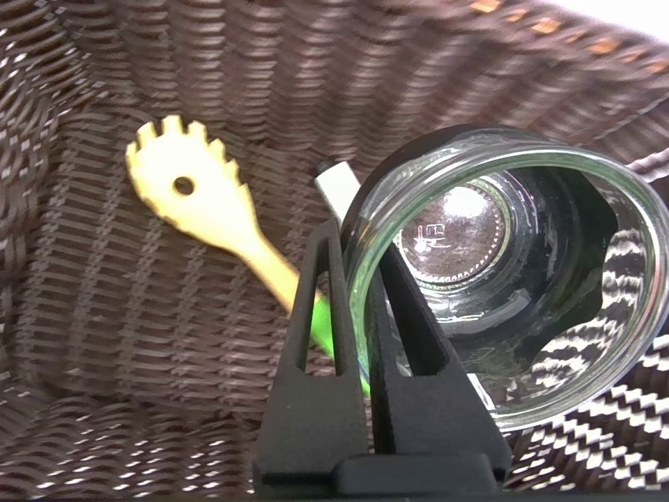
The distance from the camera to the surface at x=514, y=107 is 17.2 centimetres.
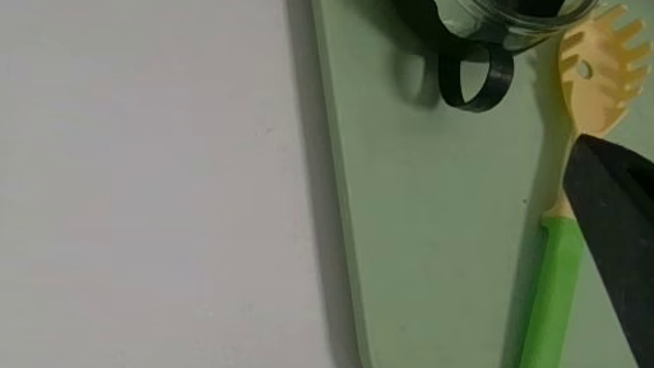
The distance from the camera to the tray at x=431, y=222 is 33.3 centimetres.
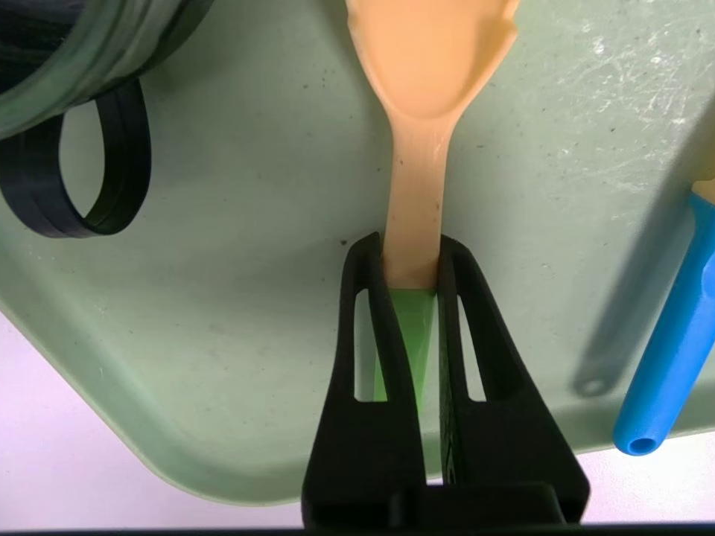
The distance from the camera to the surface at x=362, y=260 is 11.0 centimetres.
